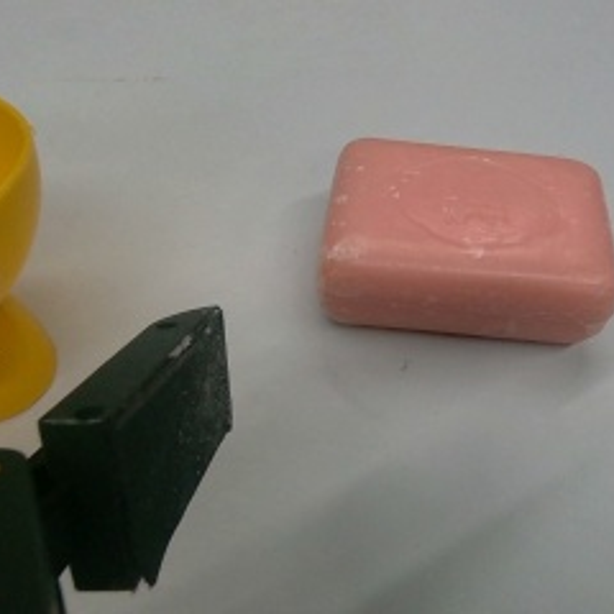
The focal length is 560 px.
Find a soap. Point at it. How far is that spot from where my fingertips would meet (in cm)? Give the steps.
Where the fingertips would meet: at (436, 344), depth ≈ 11.4 cm
Soap: at (472, 239), depth ≈ 13.8 cm
Ahead = object depth − fingertip depth = 13.8 − 11.4 = 2.4 cm
Right of the fingertips ≈ 1.1 cm
Down from the fingertips ≈ -2.4 cm
Distance = √(ahead² + right² + down²) = √(2.4² + 1.1² + (-2.4)²) = 3.6 cm
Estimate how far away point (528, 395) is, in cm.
14.6
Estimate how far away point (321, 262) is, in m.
0.14
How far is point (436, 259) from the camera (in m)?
0.14
